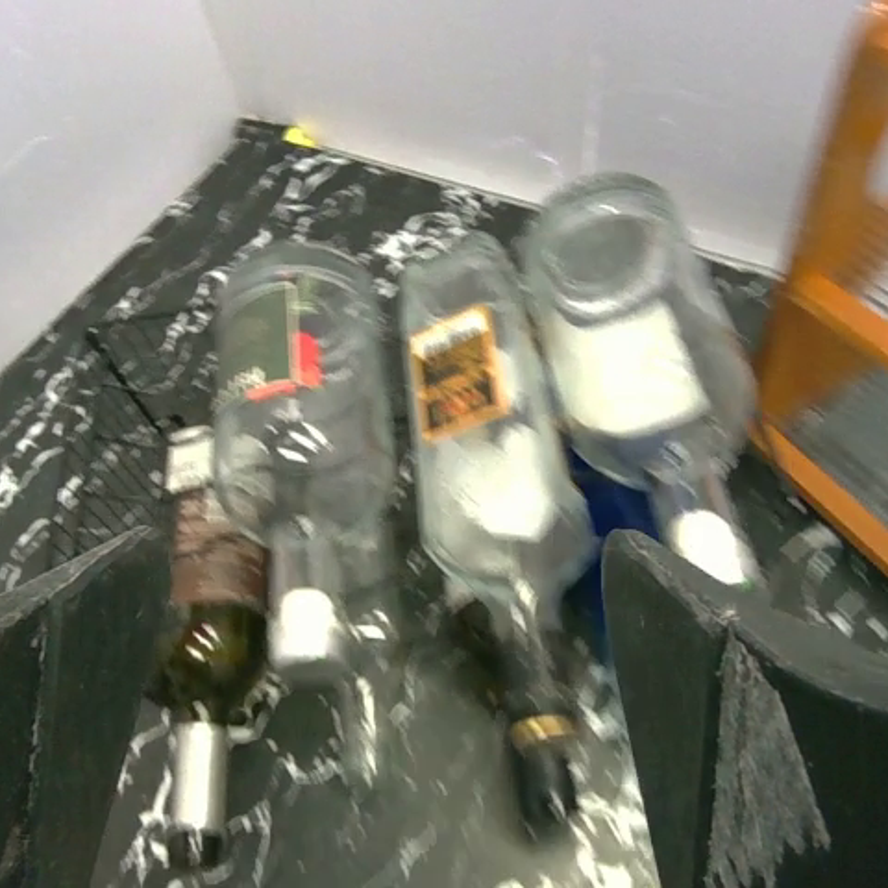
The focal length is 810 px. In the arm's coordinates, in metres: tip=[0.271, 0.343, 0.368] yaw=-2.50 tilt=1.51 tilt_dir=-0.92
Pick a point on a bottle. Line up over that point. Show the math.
Bottle: at (211, 652)
Going straight down, the gripper lands at: (509, 865)
Gap right in the picture ≈ -0.155 m
Gap up in the picture ≈ 0.103 m
Picture right, in the arm's axes = (cos(yaw), sin(yaw)) = (cos(-2.50), sin(-2.50)) = (-0.801, -0.598)
Picture up, in the arm's axes = (-sin(yaw), cos(yaw)) = (0.598, -0.801)
Move = gap right × picture right + gap up × picture up = -0.155 × (-0.801, -0.598) + 0.103 × (0.598, -0.801) = (0.186, 0.010) m
Target = tip + move = (0.271, 0.343) + (0.186, 0.010) = (0.457, 0.353) m
Length of the move = √(0.186² + 0.010²) = 0.186 m
Lined up before moving (within 0.02 m)? 0.186 ≥ 0.02, so no
